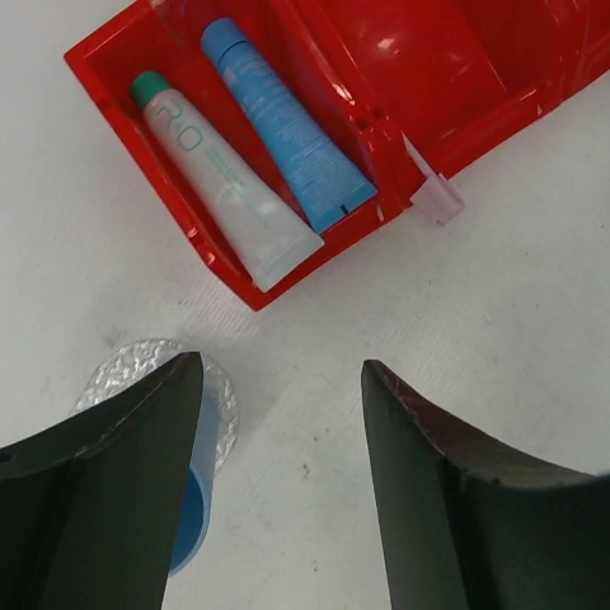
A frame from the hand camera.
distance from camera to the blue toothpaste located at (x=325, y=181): 311 millimetres
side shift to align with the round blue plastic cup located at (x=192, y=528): left by 48 millimetres
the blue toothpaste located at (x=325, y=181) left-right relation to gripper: right
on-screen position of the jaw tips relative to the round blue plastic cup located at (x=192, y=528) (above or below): above
